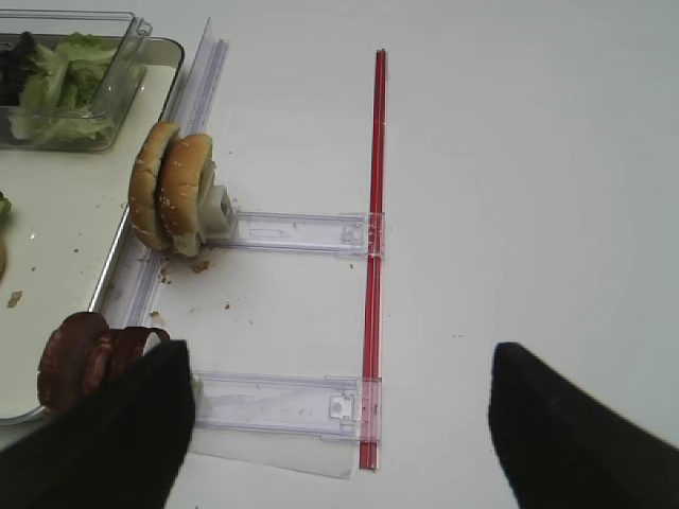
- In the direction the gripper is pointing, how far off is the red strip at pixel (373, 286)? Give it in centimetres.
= 23.9
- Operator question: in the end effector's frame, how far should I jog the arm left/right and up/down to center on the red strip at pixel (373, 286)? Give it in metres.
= 0.025 to the right and 0.098 down
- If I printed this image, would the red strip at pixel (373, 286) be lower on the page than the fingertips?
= no
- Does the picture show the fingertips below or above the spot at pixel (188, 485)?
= above
